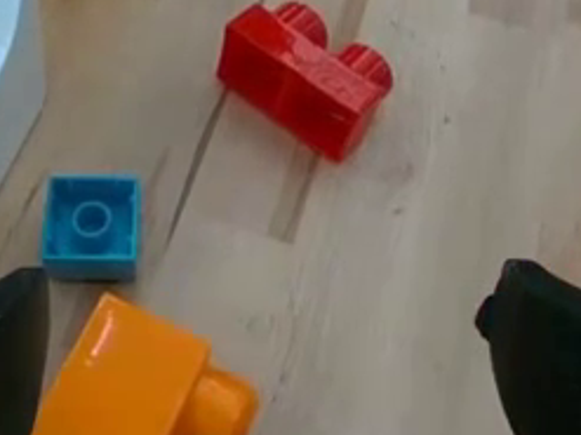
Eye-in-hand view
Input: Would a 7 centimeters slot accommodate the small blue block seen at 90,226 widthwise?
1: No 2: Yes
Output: 2: Yes
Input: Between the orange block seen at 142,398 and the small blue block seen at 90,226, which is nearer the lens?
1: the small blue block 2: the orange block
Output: 2: the orange block
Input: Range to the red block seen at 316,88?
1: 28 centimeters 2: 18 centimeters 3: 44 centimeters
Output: 1: 28 centimeters
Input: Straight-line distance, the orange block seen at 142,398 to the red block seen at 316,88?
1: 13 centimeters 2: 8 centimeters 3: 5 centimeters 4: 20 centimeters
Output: 1: 13 centimeters
